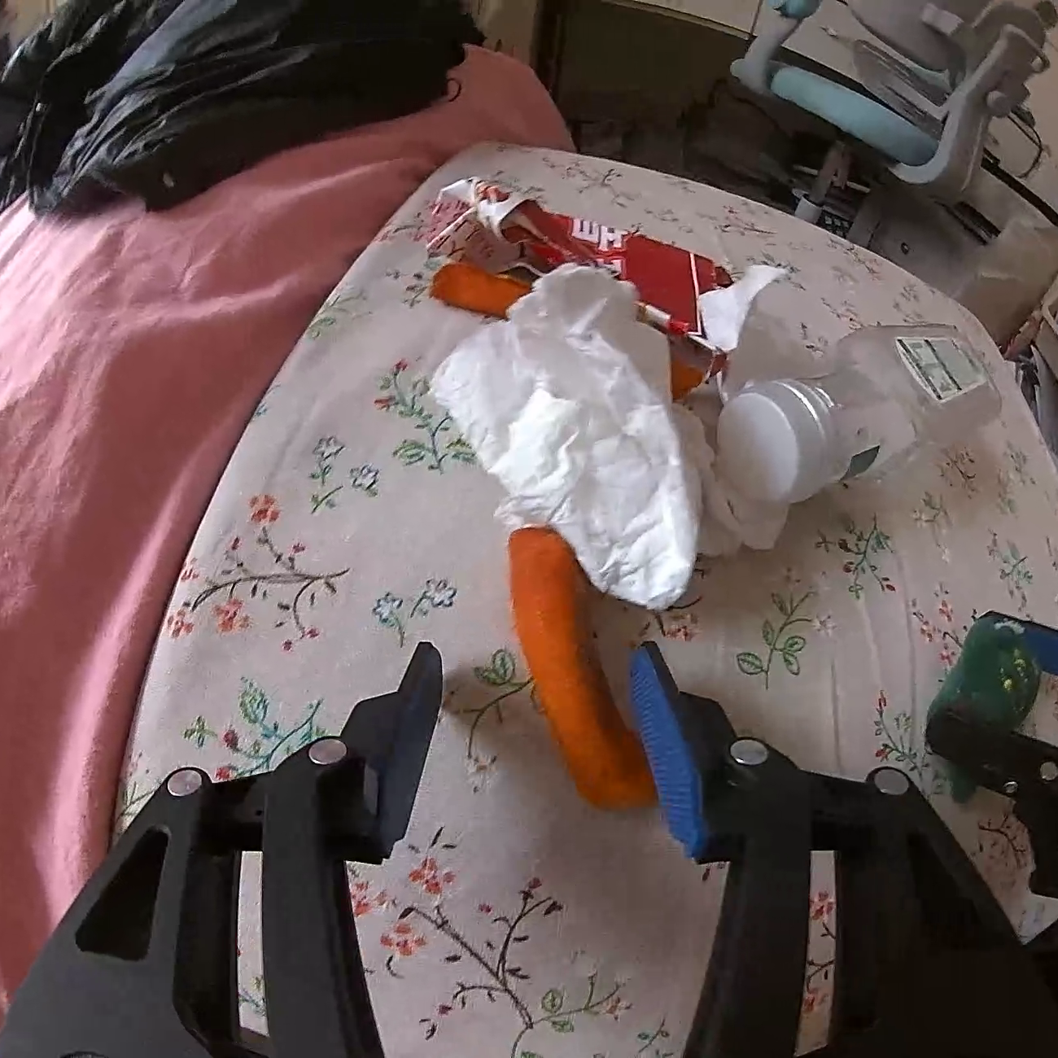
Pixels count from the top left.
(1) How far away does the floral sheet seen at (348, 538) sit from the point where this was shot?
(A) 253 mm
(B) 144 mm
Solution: B
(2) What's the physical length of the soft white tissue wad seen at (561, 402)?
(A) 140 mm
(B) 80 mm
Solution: B
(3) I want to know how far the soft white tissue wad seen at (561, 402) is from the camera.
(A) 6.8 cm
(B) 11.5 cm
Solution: B
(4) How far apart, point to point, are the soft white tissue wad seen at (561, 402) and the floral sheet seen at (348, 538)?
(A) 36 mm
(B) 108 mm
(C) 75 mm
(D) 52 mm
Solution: C
